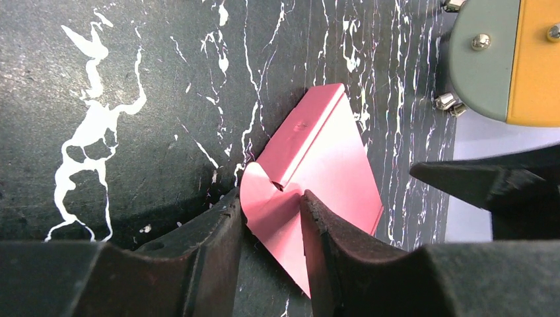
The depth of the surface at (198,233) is 8.7 cm.
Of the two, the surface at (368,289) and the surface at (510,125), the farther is the surface at (510,125).
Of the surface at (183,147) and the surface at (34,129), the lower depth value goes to the surface at (34,129).
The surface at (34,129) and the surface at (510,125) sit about 76.8 cm from each other.
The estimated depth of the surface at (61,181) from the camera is 9.1 cm.
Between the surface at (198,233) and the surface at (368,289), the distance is 5.4 cm.
